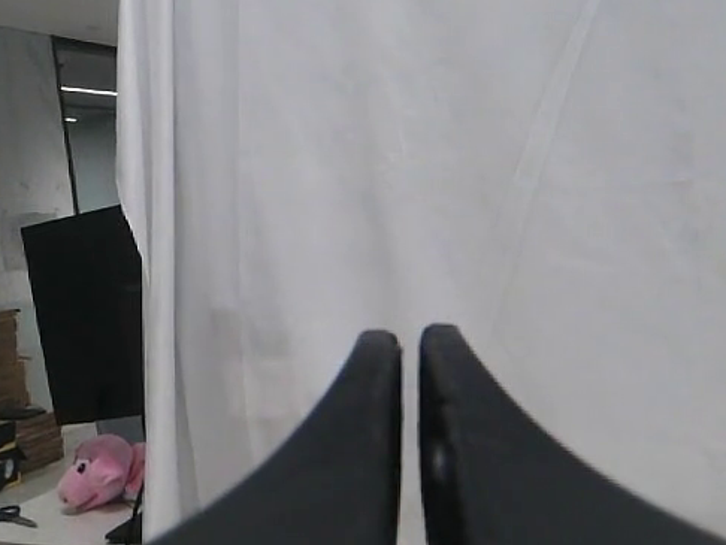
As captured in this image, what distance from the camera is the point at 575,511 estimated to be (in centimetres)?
6.6

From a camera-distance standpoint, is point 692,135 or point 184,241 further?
point 184,241

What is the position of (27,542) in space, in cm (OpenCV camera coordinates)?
(-53.9, 43.2, 125.0)

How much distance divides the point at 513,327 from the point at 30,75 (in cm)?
465.0

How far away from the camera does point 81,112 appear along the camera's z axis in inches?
189.39

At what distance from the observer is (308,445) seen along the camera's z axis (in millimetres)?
82

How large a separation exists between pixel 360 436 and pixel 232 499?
0.017 meters

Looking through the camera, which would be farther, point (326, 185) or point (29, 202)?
point (29, 202)

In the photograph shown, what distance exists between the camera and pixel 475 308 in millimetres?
805

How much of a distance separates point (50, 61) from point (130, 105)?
4386 mm

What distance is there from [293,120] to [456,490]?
31.64 inches

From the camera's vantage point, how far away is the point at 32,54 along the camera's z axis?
4.653 meters

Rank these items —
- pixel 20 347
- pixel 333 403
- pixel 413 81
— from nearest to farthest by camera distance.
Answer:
pixel 333 403 < pixel 413 81 < pixel 20 347

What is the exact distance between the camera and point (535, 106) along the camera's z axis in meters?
0.741

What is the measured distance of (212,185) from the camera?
88.6cm

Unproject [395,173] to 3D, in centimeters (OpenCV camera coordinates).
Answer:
(3.6, -11.0, 81.4)

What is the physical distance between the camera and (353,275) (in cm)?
84.9

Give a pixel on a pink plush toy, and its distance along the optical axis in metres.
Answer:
(99, 474), 1.324 metres
